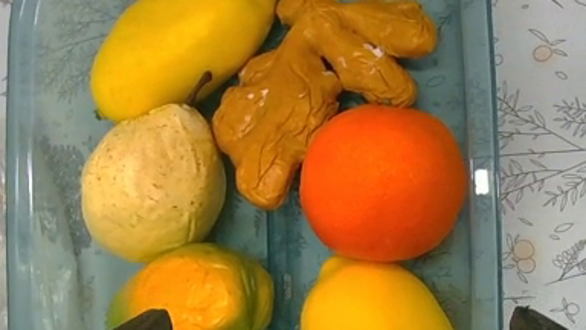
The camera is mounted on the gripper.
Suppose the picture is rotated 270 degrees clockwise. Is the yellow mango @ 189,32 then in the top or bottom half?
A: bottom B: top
A

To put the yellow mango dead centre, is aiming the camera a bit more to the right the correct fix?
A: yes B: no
B

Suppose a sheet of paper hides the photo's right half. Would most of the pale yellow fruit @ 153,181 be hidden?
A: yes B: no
B

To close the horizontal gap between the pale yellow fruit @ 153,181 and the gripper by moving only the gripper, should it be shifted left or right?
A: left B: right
A

